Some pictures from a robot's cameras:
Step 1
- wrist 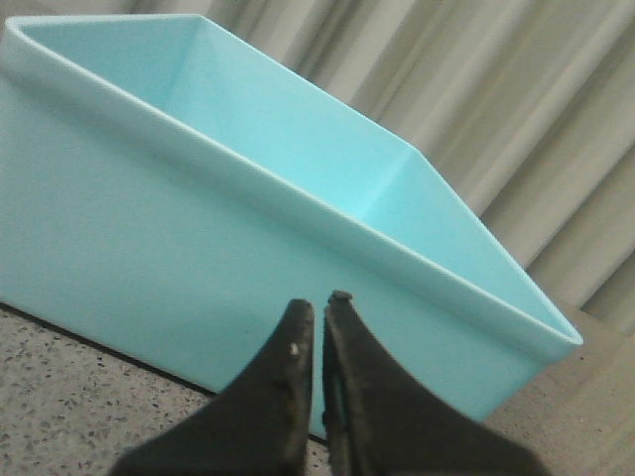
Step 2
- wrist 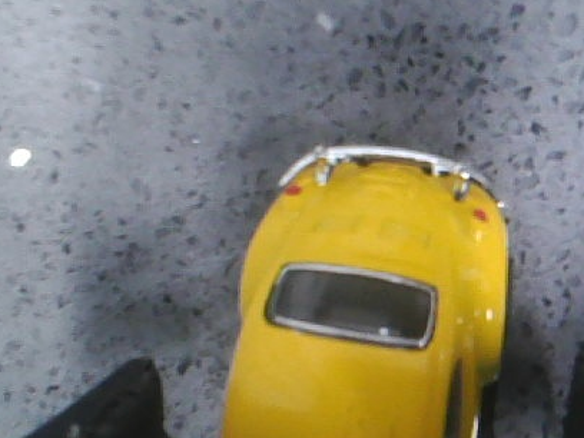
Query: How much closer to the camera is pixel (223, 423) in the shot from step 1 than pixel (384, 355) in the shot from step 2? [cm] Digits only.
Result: 3.0
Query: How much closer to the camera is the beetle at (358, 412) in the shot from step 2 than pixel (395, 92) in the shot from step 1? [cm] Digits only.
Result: 55.9
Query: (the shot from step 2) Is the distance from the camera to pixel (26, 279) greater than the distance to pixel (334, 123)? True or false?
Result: true
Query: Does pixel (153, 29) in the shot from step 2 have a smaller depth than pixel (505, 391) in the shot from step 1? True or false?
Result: true
